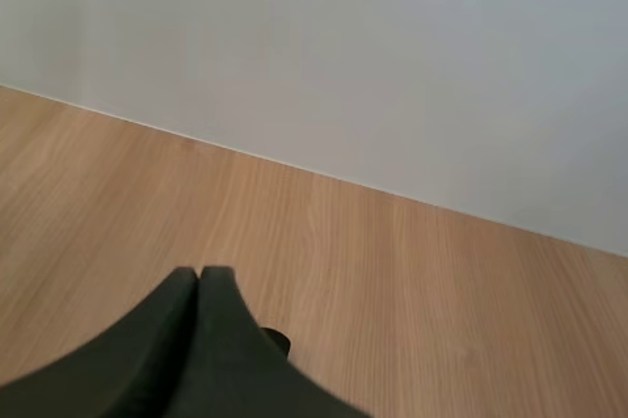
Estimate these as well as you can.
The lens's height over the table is 33.4 centimeters.
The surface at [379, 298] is 0.0 centimeters above the table.
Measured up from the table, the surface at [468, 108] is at 11.8 centimeters.
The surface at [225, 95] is 6.3 centimeters above the table.
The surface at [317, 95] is 9.0 centimeters above the table.
